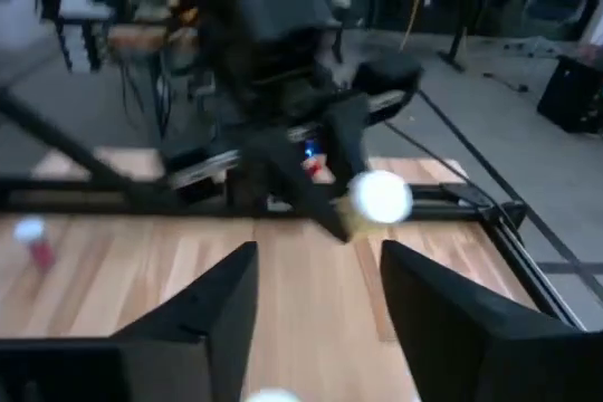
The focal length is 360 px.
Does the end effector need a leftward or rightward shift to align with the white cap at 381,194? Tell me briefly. The white cap at 381,194 lies to the gripper's right.
